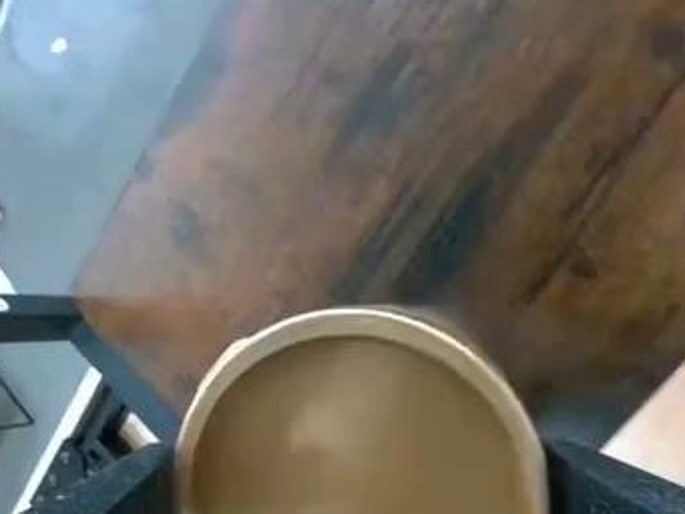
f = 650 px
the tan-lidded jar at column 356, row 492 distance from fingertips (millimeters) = 5
